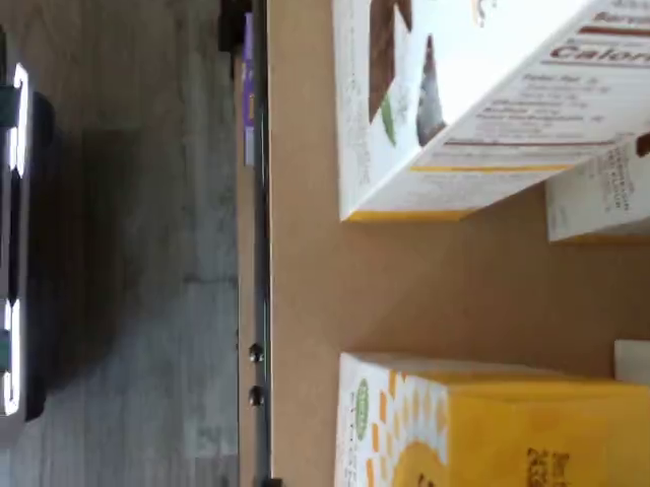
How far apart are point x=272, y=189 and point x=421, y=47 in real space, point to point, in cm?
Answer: 12.4 cm
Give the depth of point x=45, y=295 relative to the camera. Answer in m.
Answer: 0.914 m
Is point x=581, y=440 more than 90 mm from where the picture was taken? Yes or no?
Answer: yes
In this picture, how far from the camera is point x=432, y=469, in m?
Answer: 0.127 m
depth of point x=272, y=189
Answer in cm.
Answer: 25.4 cm
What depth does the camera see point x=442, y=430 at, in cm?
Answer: 12.3 cm
